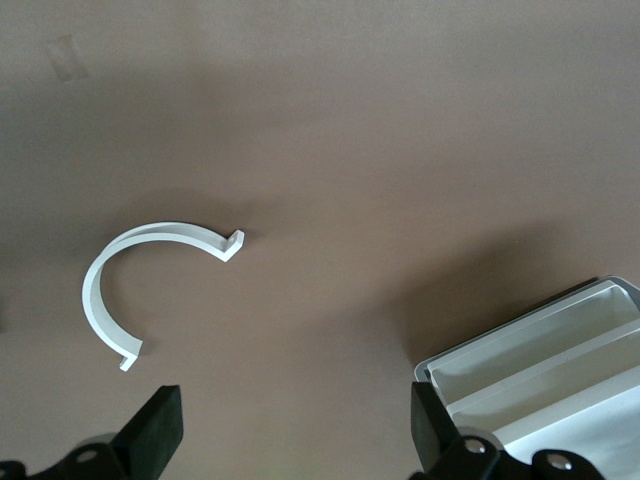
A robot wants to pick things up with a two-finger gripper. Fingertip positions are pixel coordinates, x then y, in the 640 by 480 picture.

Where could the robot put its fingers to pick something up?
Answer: [[90, 245], [120, 263]]

